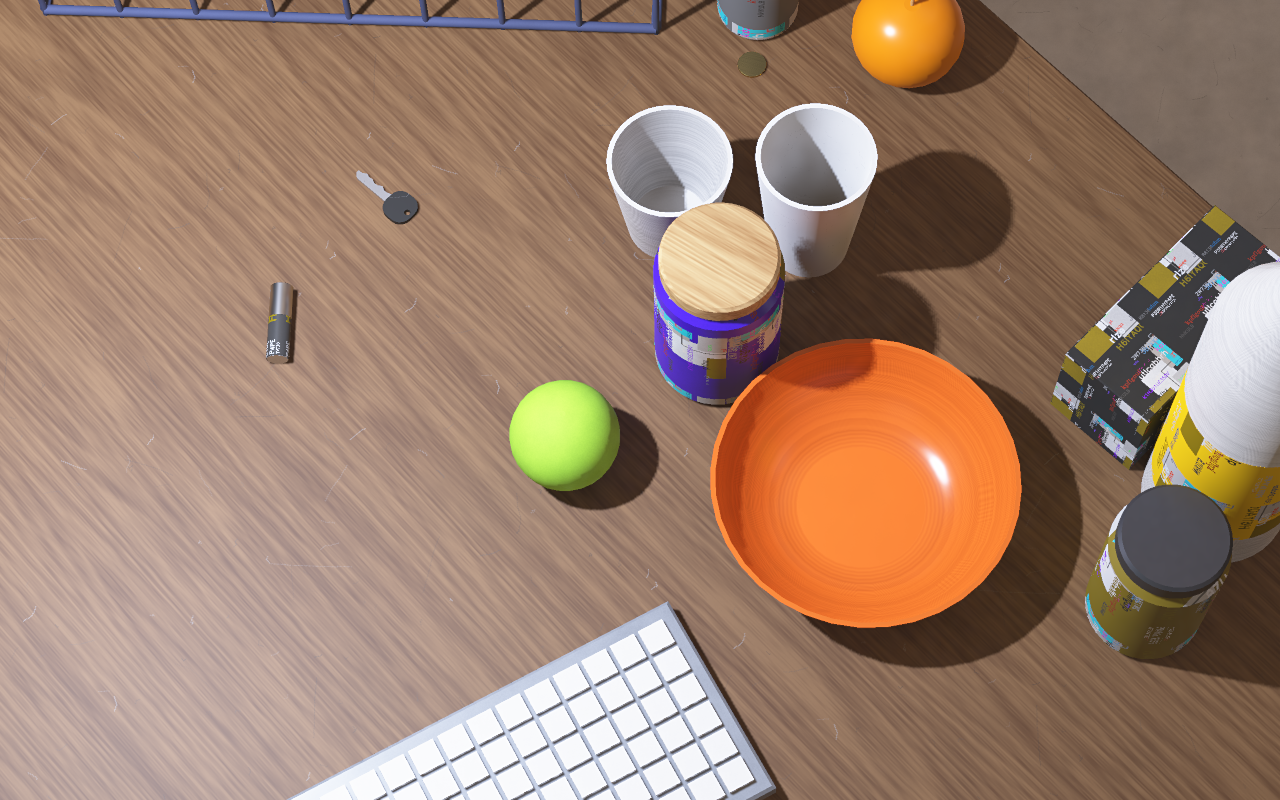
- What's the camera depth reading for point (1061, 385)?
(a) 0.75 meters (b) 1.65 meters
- b
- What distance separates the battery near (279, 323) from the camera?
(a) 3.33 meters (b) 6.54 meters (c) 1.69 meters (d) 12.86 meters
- c
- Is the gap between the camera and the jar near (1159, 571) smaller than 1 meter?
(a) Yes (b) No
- b
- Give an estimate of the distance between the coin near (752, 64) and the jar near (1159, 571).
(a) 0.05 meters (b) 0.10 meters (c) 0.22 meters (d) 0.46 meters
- d
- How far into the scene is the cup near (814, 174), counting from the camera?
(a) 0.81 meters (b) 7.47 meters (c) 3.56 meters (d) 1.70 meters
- d
